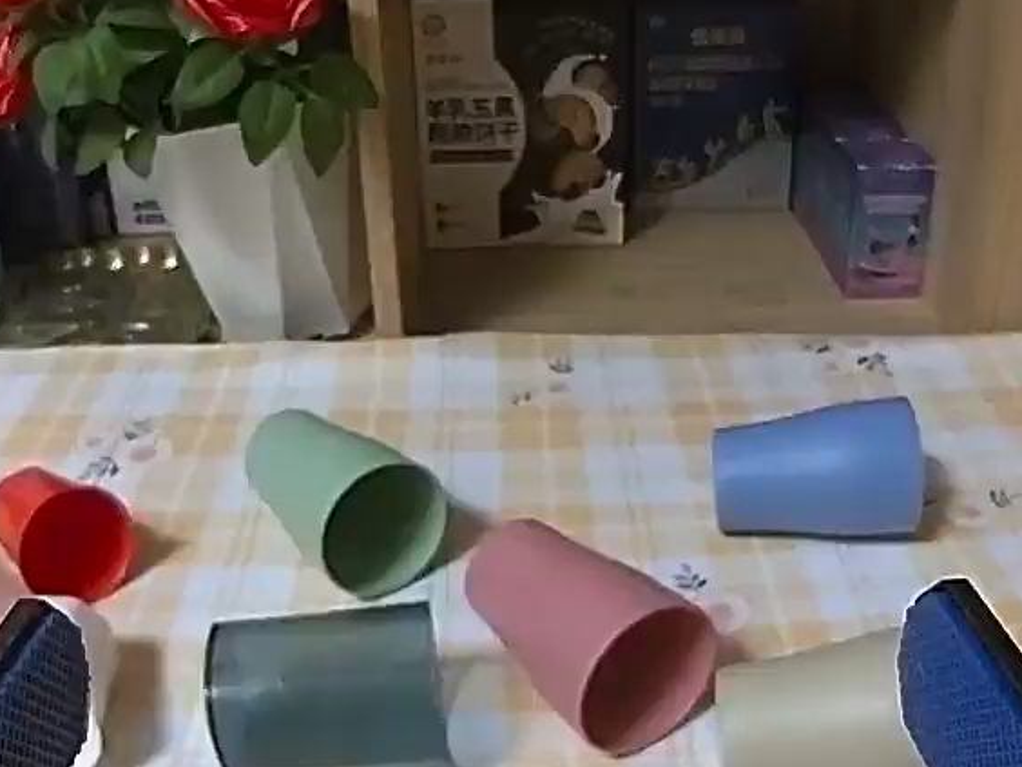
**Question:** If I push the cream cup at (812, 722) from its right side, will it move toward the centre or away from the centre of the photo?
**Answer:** toward the centre

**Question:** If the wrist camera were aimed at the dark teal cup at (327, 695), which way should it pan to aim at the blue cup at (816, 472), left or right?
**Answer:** right

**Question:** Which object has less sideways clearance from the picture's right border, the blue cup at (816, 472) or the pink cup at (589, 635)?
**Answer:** the blue cup

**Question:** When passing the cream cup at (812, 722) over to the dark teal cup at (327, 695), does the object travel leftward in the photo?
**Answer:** yes

